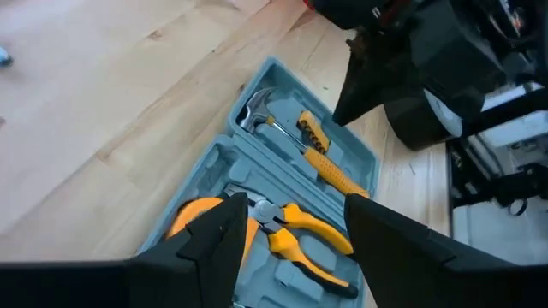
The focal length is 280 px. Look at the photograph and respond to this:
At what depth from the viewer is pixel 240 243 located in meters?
0.091

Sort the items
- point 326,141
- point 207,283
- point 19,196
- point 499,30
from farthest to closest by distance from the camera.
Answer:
point 326,141, point 499,30, point 19,196, point 207,283

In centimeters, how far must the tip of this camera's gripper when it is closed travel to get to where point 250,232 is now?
12.5

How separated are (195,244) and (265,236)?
0.182m

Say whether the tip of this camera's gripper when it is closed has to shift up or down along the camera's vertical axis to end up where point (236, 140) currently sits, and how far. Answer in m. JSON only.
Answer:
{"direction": "up", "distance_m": 0.033}

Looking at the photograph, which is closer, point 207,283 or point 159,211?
point 207,283

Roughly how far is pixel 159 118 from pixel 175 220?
0.286 ft

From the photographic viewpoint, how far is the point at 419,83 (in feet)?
0.800

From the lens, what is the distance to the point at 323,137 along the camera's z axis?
0.323 m

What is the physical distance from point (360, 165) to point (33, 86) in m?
0.342

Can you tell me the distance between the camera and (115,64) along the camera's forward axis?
0.223 meters

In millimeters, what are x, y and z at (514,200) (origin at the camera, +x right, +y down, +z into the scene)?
(611, 113, 705)

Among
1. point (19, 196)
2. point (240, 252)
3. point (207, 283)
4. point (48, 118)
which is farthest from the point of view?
point (48, 118)

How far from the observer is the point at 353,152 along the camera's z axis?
37.9 cm

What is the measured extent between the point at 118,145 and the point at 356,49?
0.213 meters

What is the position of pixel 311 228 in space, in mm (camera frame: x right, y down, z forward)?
(33, 68, 265)

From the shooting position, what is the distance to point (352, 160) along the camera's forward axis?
0.372 m

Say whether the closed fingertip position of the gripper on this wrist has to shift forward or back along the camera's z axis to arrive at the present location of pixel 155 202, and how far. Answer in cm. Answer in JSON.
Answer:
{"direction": "forward", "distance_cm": 9.5}

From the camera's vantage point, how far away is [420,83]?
0.244m

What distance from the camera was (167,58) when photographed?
0.256 m

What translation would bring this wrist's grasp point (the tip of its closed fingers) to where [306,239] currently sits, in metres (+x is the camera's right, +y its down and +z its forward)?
(0.019, 0.059, 0.153)

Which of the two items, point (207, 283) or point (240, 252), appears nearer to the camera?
point (207, 283)

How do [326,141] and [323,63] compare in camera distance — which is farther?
[323,63]

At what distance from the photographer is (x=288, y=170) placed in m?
0.271

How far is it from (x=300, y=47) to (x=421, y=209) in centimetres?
32.6

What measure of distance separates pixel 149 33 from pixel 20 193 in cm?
16.7

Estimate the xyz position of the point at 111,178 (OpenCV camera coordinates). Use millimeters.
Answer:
(-115, 15, 193)
